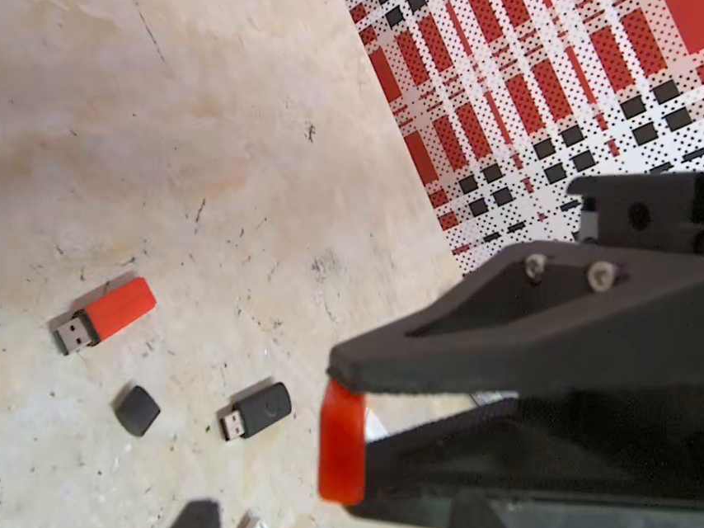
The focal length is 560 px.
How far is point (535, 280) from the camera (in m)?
0.142
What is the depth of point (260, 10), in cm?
49.4
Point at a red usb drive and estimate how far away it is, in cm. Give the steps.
Pixel: (123, 307)
Edge pixels: (59, 343), (150, 291)
Apparent size = sqrt((150 - 59)**2 + (343 - 291)**2) = 105 px
Real size ~ 4.9 cm
Distance = focal length * real size / apparent size = 560 * 4.9 / 105 = 26.1 cm
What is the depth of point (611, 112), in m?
0.632
